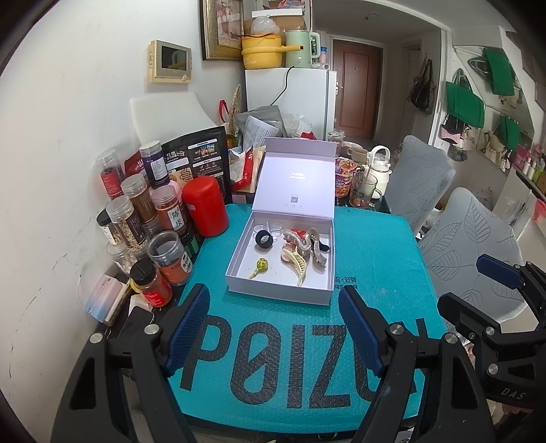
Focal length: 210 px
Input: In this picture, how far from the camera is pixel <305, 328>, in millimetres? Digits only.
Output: 379
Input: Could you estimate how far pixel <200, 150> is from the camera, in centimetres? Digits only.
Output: 53.8
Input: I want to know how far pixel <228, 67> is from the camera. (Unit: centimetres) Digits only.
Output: 85.6
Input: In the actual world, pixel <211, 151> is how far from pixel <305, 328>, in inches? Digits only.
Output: 20.3
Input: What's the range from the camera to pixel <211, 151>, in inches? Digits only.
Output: 21.8
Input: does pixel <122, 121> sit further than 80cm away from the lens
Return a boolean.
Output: False
